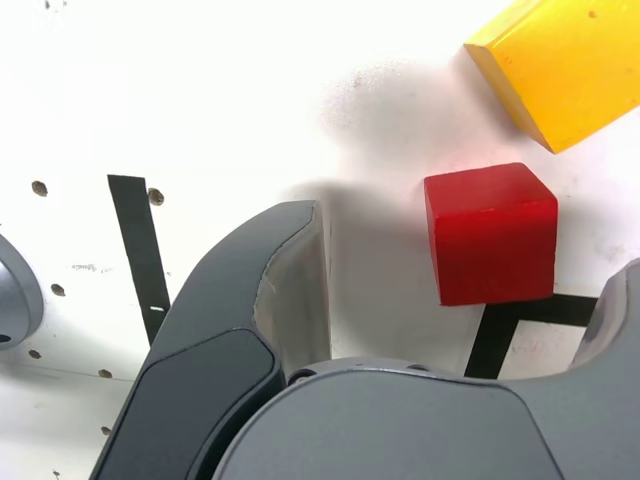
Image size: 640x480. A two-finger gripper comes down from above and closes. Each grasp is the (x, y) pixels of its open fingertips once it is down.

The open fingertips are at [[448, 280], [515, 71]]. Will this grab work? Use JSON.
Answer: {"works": false, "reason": "blocked"}

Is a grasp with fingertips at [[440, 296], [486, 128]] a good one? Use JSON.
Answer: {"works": true}

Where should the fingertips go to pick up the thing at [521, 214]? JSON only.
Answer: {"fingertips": [[400, 231], [559, 210]]}

